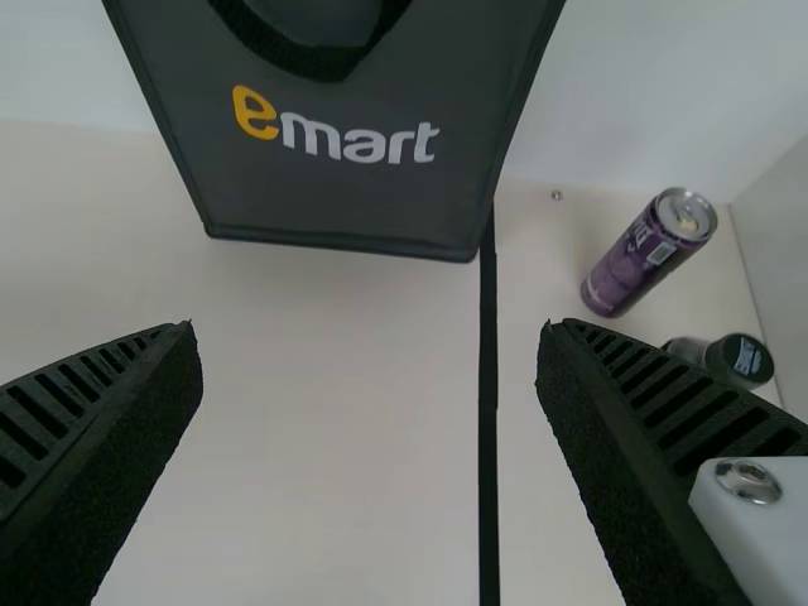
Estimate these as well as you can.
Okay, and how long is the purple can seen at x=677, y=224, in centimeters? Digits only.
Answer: 15.4
